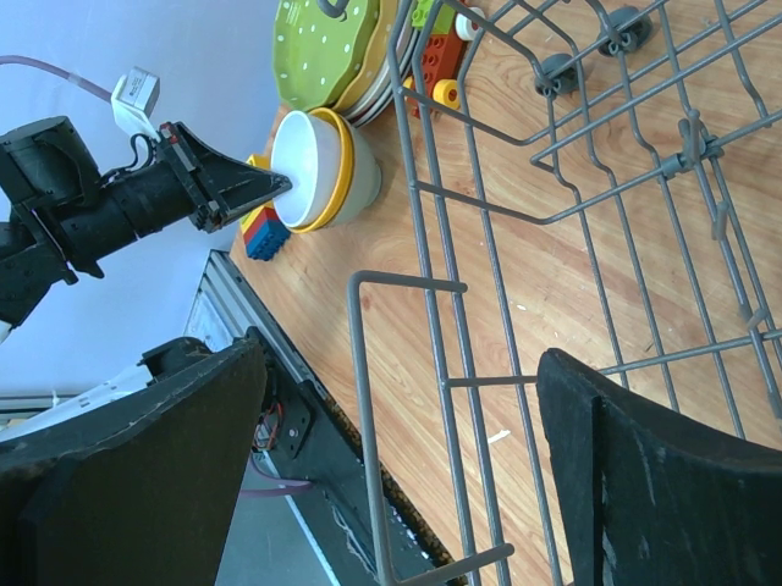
So how far away from us is the yellow bowl at pixel (319, 112) in this picture? [mm] Format: JSON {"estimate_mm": 514}
Looking down from my wrist, is the yellow bowl at pixel (319, 112) off to my left? Format: JSON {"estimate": true}
Work out how far the white bowl at pixel (304, 155) is from the camera's viewpoint. [mm] Format: JSON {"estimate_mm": 526}
